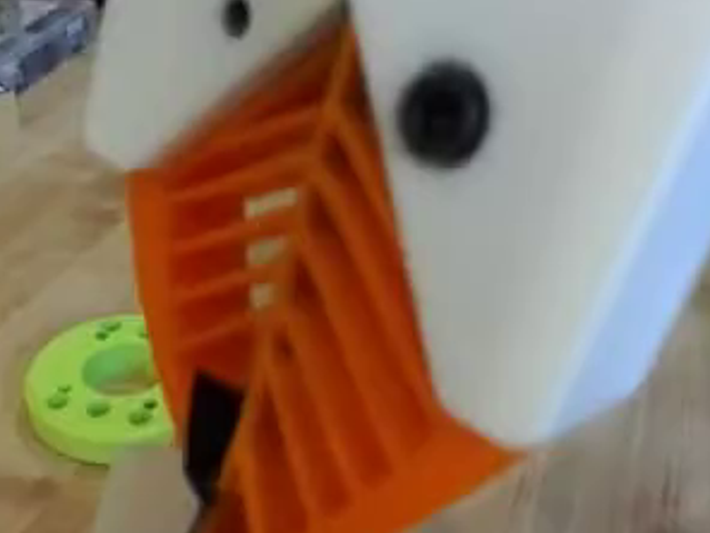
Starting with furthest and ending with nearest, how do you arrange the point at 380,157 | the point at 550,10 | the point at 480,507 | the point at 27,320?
the point at 27,320, the point at 480,507, the point at 380,157, the point at 550,10

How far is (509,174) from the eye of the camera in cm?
9.9

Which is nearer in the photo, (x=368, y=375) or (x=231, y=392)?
(x=368, y=375)

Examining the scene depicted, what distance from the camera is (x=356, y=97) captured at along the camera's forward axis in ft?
0.40

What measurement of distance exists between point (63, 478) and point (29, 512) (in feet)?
0.07

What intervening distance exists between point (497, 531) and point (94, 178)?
367mm

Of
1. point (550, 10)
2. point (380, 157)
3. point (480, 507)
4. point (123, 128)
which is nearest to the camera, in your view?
point (550, 10)

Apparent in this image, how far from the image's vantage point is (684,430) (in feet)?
1.37

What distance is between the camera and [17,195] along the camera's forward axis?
561mm

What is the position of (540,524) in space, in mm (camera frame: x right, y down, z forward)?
(79, 109, 362)

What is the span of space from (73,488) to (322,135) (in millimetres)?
284

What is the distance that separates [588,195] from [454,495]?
0.05 meters

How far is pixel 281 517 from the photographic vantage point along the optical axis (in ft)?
0.43

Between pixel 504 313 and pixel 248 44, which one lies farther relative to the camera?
pixel 248 44

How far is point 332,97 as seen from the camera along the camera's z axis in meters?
0.12

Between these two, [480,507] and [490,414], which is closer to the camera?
[490,414]

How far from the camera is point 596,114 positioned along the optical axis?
9.3 centimetres

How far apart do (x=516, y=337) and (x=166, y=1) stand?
80 millimetres

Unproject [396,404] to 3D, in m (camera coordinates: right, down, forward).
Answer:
(0.006, 0.019, 0.120)

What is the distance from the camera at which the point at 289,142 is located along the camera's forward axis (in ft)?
0.46

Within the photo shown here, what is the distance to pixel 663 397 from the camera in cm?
43.8

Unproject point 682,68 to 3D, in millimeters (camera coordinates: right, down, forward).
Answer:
(32, -19, 89)
